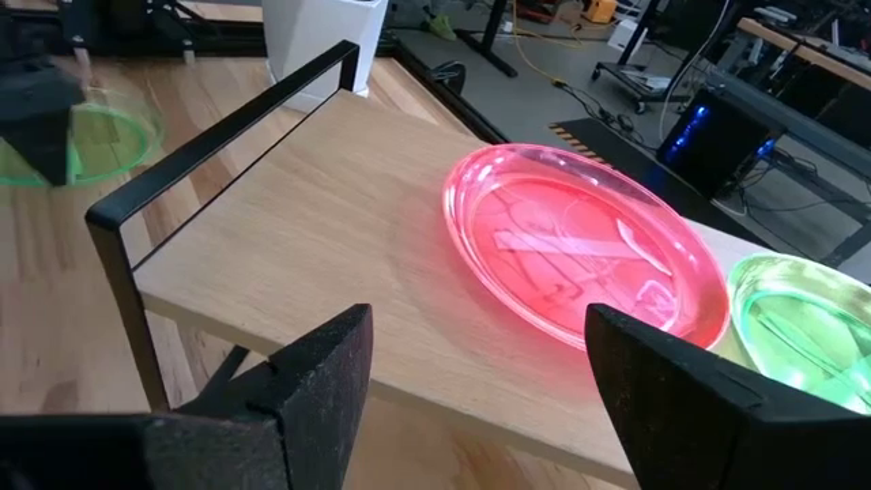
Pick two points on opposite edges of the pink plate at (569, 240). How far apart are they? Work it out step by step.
Physical size: about 15.3 cm
Opposite edges: (447, 179), (725, 329)
Apparent size = sqrt((725 - 447)^2 + (329 - 179)^2) = 316 px
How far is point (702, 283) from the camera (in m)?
0.234
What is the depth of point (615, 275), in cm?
22.8
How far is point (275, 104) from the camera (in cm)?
20.5
